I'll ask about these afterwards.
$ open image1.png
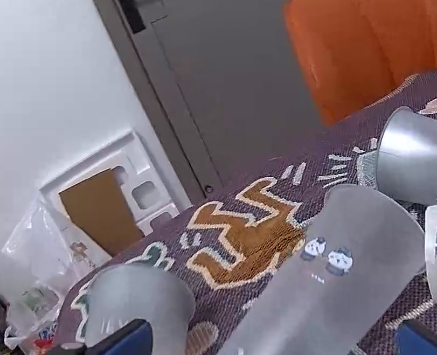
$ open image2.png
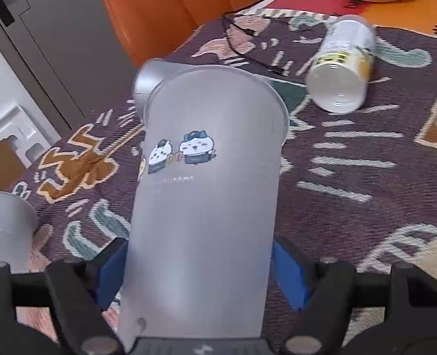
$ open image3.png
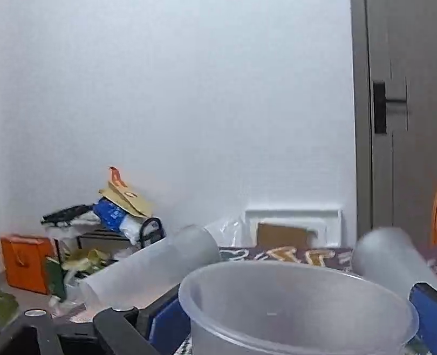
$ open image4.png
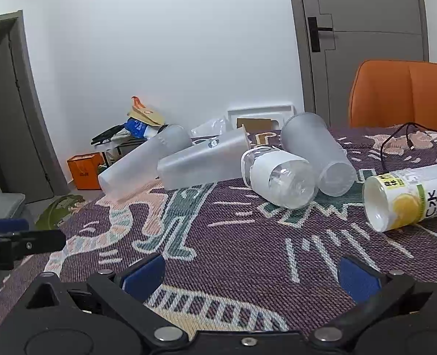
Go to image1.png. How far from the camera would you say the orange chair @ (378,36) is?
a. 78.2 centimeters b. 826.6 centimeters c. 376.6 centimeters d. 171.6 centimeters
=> a. 78.2 centimeters
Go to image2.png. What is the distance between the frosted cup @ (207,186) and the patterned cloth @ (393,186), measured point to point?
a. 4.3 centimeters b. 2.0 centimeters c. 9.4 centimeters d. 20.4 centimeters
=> d. 20.4 centimeters
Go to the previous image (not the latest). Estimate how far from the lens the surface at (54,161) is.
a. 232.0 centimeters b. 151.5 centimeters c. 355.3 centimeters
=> a. 232.0 centimeters
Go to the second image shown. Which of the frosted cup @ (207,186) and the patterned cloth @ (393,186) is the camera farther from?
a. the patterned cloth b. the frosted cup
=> a. the patterned cloth
